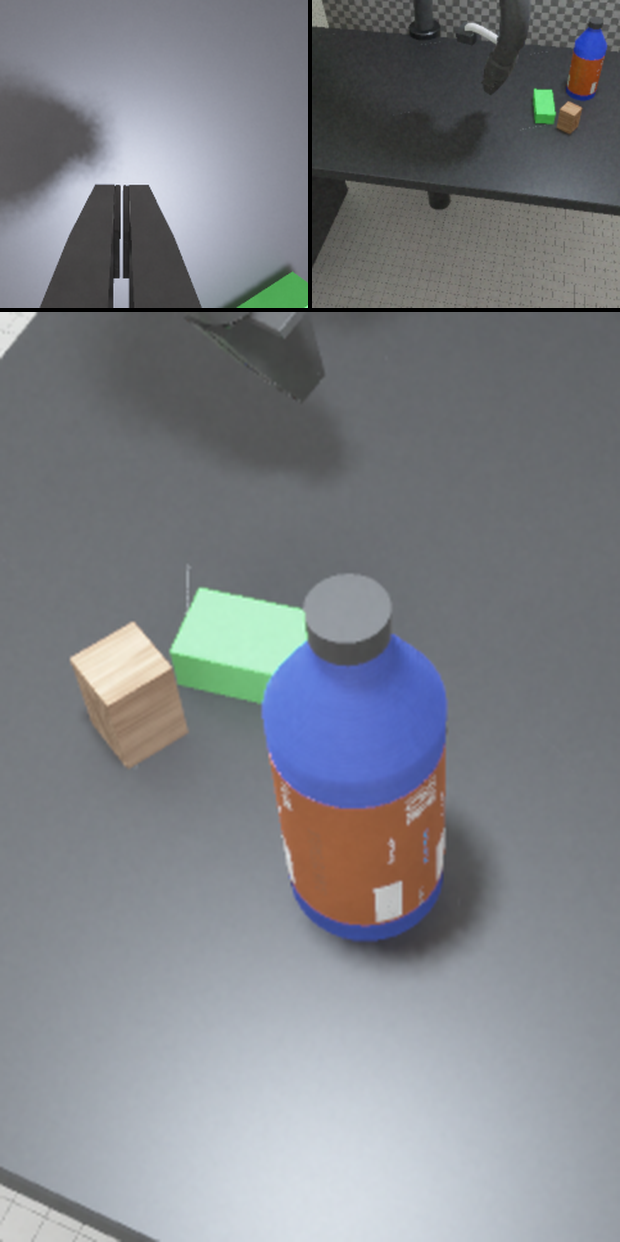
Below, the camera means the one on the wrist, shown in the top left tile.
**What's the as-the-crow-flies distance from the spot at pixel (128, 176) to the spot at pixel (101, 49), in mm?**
around 65 mm

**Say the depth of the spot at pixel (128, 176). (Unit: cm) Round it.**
around 20 cm

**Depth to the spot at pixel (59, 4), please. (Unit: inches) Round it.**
around 7 in

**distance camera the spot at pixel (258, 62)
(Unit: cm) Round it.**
around 21 cm

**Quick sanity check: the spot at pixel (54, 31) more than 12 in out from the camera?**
no

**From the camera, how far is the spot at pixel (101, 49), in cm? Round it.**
around 19 cm

